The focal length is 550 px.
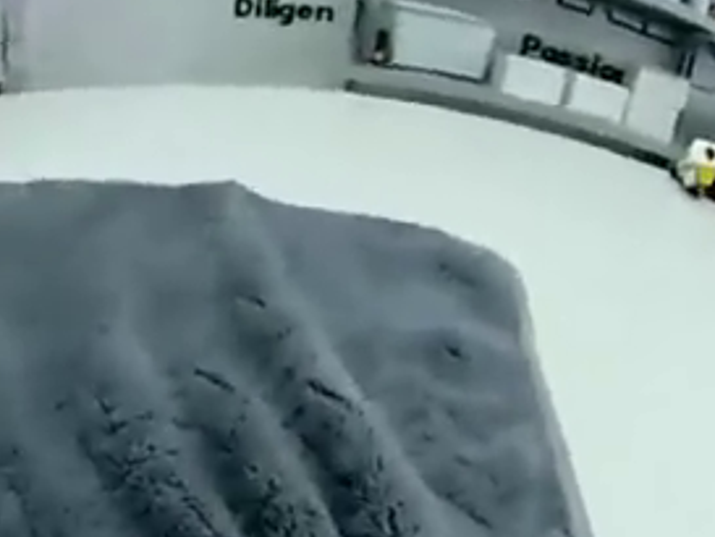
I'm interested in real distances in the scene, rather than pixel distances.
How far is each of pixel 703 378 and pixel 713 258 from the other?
0.279 metres

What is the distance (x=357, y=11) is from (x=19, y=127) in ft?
6.588

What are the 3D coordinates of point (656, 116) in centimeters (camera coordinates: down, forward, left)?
(-70.1, 200.5, -120.4)

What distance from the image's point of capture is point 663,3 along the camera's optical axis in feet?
5.413

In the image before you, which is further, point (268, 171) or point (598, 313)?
point (268, 171)

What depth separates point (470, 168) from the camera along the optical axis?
0.553 m

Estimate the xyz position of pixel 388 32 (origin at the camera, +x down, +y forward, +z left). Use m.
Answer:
(-0.972, 2.115, -0.134)

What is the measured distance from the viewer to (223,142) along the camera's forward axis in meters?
0.535

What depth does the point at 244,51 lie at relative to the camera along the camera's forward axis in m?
2.489

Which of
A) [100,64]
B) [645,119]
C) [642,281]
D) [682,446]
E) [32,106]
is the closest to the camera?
[682,446]

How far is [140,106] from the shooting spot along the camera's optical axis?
0.721 meters

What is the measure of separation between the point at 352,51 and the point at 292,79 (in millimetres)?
315

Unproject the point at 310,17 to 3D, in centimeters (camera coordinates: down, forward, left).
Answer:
(-119.5, 240.2, 19.4)

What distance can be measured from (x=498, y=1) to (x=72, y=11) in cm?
194.9

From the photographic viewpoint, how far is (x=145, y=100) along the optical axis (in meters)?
0.763

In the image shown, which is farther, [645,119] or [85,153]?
[645,119]

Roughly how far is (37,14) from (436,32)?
1.853 m

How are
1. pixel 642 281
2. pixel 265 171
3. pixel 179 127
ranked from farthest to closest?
pixel 179 127 → pixel 265 171 → pixel 642 281

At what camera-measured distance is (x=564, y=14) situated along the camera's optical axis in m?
2.272

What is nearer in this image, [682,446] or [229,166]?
[682,446]

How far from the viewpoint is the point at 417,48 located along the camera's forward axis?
2073 millimetres

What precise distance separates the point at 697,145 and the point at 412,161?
1.865ft

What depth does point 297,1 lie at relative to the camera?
237.4 centimetres
